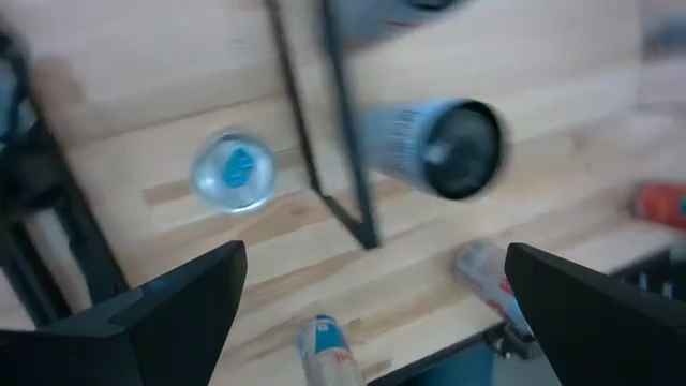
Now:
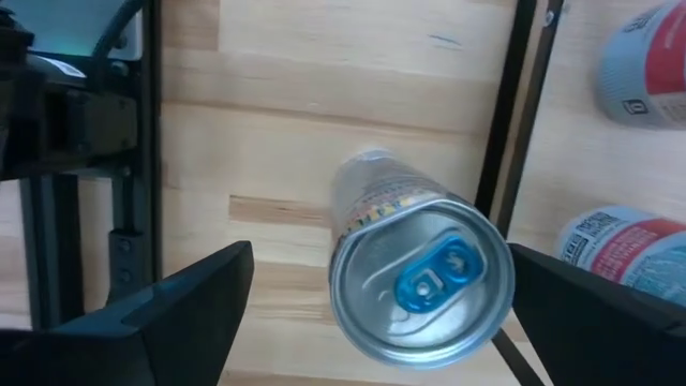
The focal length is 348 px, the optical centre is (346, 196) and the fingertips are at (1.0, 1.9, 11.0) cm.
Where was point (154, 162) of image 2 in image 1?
[78, 188]
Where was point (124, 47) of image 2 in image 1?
[22, 122]
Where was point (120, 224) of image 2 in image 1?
[73, 238]
